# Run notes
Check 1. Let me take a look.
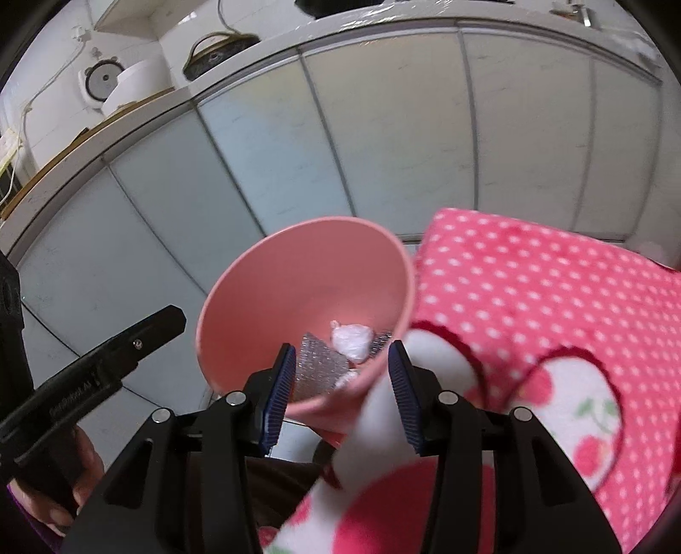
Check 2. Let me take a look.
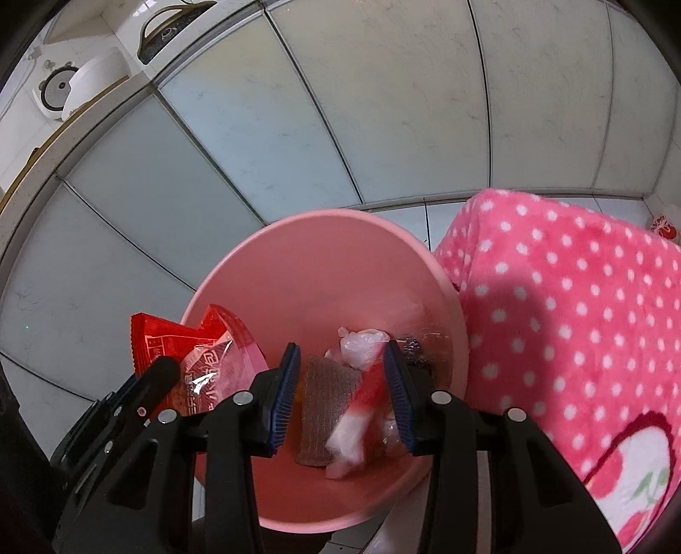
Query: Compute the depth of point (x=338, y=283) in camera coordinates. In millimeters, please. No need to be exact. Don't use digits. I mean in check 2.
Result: two hundred fifty-eight millimetres
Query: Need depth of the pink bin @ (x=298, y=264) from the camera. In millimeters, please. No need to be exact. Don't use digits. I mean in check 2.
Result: two hundred forty-two millimetres
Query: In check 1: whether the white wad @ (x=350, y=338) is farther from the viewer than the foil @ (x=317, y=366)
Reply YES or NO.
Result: YES
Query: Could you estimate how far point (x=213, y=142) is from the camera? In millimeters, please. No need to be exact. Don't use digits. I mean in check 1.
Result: seven hundred one millimetres
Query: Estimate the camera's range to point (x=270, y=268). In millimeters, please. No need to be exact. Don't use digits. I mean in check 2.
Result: two hundred thirty-nine millimetres
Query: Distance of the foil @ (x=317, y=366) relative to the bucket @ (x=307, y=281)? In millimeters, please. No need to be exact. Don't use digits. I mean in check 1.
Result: one hundred seventeen millimetres
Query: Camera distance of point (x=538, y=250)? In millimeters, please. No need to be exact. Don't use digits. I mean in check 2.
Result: one hundred eighteen millimetres
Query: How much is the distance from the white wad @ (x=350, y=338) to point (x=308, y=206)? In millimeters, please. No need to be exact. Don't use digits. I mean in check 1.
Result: five hundred eighty-one millimetres
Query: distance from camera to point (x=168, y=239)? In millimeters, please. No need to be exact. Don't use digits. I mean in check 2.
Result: five hundred fifty millimetres
